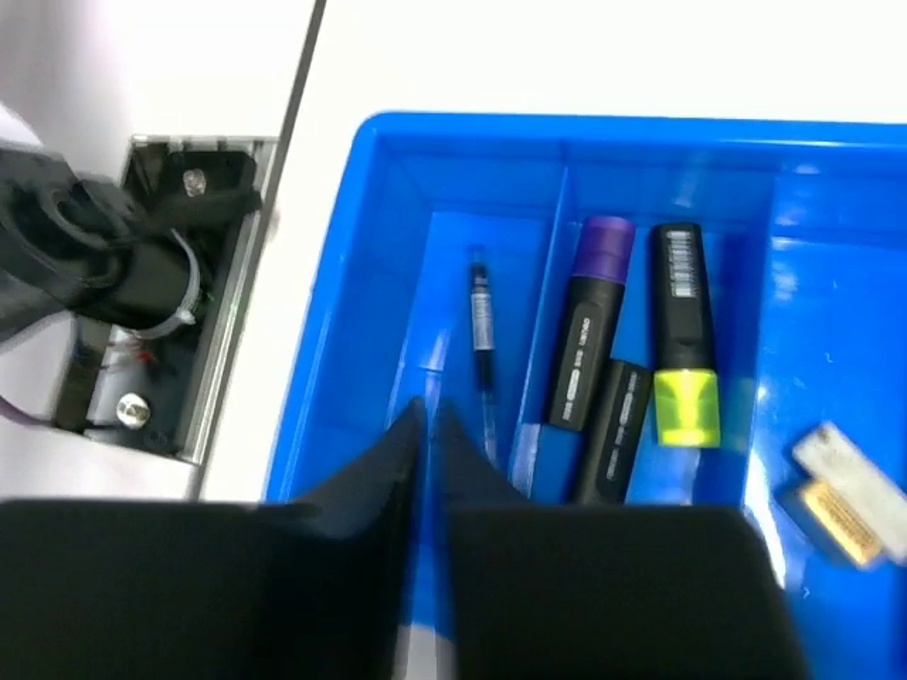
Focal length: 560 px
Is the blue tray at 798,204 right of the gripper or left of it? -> The blue tray at 798,204? right.
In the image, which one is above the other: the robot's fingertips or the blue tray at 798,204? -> The blue tray at 798,204 appears above the robot's fingertips in the image.
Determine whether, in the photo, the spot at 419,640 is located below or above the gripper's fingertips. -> In the photo, the spot at 419,640 is below the gripper's fingertips.
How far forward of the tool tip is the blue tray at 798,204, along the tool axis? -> About 0.109 meters, forward only.
